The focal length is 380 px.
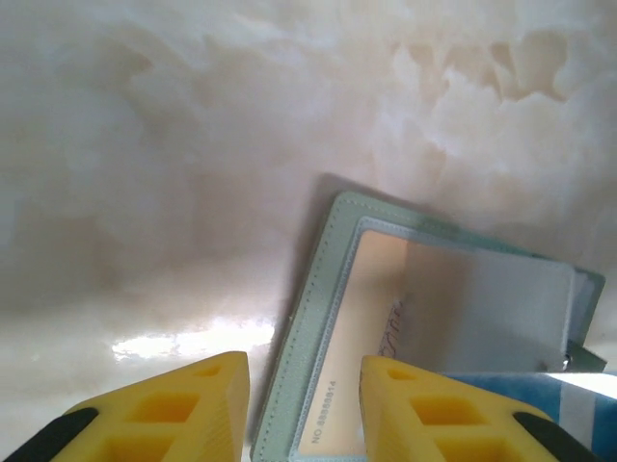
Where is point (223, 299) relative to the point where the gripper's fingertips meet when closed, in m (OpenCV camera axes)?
(-0.027, -0.012, 0.033)

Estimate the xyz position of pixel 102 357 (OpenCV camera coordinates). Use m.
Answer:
(-0.062, 0.039, 0.117)

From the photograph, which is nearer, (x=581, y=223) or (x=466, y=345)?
(x=466, y=345)

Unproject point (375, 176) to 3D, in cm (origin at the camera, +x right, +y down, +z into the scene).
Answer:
(2.6, -2.1, 13.7)

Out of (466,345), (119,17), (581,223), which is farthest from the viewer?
(581,223)

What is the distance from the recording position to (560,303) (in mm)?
165

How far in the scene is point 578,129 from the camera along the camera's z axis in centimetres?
16.6

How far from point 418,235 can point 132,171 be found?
103mm

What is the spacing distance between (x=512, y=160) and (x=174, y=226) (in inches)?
5.36

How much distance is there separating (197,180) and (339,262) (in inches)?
2.27

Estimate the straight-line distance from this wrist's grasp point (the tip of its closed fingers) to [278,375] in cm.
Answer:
4.9

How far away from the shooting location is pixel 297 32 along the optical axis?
0.385 feet

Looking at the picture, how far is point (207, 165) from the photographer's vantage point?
0.117 meters

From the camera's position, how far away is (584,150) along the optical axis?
0.557ft

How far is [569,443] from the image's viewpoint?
0.056 meters

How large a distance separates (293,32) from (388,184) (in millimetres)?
61

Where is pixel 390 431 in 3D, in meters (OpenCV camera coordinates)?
(0.016, 0.035, 0.066)

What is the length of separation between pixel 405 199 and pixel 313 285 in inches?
1.86

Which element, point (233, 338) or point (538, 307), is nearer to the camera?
point (233, 338)

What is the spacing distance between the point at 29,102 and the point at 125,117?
23mm

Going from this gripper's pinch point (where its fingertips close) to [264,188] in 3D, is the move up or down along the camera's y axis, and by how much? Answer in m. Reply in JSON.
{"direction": "up", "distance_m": 0.049}

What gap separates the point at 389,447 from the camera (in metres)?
0.067

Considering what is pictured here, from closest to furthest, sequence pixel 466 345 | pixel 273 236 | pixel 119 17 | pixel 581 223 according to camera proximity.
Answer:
1. pixel 119 17
2. pixel 273 236
3. pixel 466 345
4. pixel 581 223

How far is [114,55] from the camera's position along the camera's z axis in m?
0.103

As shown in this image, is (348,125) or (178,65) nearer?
(178,65)

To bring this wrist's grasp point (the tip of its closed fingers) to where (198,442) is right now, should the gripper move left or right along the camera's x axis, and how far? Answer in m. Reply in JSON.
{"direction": "left", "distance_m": 0.016}

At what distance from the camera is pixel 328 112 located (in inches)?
4.97
